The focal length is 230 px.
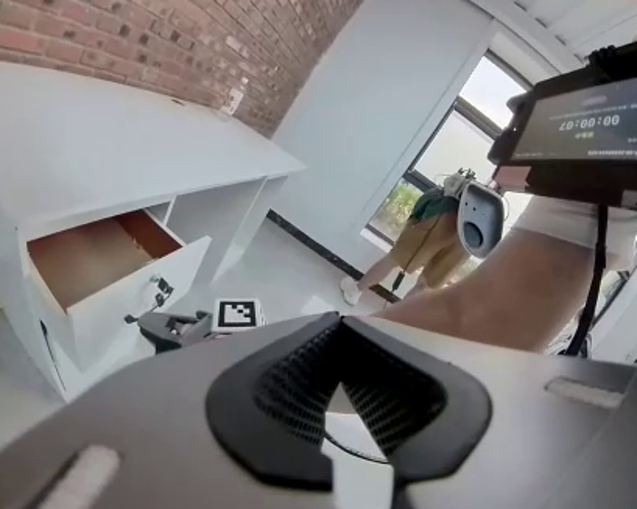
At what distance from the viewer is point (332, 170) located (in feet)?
6.332

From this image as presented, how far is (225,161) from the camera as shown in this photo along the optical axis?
0.629 m

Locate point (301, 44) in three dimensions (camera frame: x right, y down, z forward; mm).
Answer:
(-149, -1417, 1207)

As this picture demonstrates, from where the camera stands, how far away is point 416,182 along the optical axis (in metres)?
1.997

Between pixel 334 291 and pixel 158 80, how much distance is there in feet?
5.718

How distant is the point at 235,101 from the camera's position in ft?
2.990

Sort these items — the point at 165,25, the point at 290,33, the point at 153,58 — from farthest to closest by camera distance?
1. the point at 290,33
2. the point at 153,58
3. the point at 165,25

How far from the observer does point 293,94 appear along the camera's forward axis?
5.423 ft

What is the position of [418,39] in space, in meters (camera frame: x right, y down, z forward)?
(0.819, -1.756, 1.330)

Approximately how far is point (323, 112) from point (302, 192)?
0.726m

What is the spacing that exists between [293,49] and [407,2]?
1208 mm

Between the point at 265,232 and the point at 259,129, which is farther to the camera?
the point at 265,232

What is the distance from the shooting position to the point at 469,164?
192.7 cm

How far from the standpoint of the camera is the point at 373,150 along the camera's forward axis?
1.797 metres

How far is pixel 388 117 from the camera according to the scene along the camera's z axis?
1.661 metres

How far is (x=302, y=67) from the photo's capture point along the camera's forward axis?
1.455m

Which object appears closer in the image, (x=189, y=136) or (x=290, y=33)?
(x=189, y=136)

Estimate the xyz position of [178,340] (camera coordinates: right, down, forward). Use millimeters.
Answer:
(-186, 120, 296)

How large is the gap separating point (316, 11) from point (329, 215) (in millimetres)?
1621

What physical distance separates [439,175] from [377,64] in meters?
1.205

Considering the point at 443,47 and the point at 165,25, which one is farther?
the point at 443,47

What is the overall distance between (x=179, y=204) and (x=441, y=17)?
8.057 feet

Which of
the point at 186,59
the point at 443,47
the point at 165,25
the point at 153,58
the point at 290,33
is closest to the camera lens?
the point at 165,25
